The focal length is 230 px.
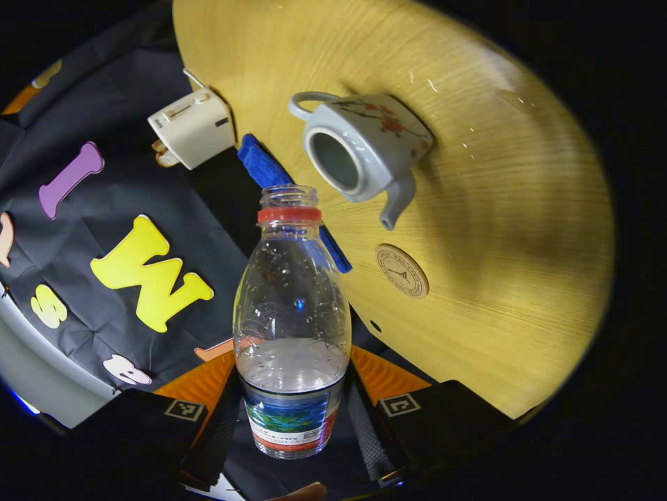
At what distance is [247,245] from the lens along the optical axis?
1.834 ft

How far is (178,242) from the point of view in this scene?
48.7cm

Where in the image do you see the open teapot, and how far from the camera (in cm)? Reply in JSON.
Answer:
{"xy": [361, 149], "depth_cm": 8.5}

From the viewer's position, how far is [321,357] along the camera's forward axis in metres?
0.085

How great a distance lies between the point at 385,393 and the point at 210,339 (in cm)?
70.5

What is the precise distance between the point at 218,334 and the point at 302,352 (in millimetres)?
664

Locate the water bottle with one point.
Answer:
(292, 320)

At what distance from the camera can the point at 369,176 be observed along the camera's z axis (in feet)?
0.312

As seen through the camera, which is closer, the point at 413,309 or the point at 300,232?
the point at 300,232

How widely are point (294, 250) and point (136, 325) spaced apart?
0.794 metres

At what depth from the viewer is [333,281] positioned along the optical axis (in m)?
0.097

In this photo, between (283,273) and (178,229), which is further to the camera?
(178,229)

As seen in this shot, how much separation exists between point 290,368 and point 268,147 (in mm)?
385

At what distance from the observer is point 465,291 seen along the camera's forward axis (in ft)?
0.601

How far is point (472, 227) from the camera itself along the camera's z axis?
134 mm

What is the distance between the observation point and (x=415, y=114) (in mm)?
104

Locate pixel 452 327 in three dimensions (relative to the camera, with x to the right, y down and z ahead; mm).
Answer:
(158, 108, 241)

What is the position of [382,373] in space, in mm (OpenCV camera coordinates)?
(28, 69, 95)

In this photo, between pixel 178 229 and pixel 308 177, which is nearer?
pixel 308 177
